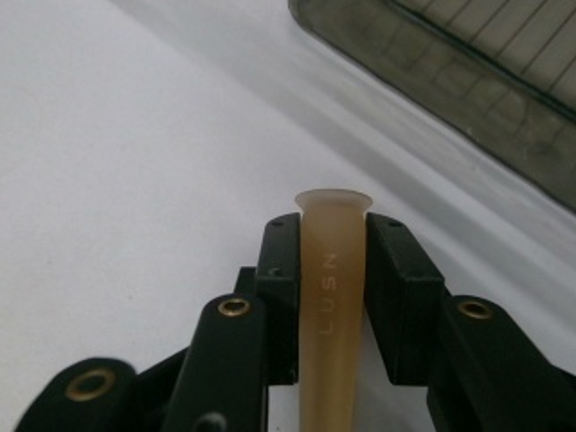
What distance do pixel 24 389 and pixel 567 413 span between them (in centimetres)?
12.7

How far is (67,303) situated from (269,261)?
0.07m

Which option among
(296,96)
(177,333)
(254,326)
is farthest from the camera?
(296,96)

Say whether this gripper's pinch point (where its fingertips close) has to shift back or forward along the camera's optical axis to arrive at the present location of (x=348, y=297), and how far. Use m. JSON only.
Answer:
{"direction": "back", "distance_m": 0.026}

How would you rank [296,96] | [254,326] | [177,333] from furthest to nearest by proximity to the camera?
[296,96]
[177,333]
[254,326]

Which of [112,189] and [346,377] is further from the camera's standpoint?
[112,189]

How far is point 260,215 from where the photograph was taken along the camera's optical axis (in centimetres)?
12.1

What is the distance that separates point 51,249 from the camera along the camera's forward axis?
0.12m

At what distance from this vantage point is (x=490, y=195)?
11.7cm

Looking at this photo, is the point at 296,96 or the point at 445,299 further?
the point at 296,96

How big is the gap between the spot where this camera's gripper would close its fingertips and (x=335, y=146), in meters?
0.03

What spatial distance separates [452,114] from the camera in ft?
0.39

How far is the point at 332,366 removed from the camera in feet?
0.27

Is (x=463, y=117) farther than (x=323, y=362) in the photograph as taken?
Yes

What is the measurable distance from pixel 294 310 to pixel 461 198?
72mm

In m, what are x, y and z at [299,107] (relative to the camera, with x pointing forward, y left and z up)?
(0.132, -0.004, 0.037)

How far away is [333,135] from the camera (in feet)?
0.42

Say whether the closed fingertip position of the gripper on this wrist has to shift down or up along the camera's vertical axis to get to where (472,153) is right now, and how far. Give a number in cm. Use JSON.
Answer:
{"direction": "up", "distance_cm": 2.6}

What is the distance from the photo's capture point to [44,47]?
149 millimetres

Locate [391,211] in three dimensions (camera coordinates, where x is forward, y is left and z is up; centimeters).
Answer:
(11.6, -3.1, 0.1)

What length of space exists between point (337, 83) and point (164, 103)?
0.198ft

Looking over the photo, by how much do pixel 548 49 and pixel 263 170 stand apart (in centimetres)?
10.4

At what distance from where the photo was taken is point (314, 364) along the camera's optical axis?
83 mm

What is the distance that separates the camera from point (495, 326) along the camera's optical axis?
6.2cm

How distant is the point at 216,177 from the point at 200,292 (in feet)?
0.12

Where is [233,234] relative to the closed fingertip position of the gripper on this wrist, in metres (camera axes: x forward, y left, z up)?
(0.007, 0.027, 0.001)

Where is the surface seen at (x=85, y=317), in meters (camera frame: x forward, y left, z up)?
(0.114, 0.059, -0.030)
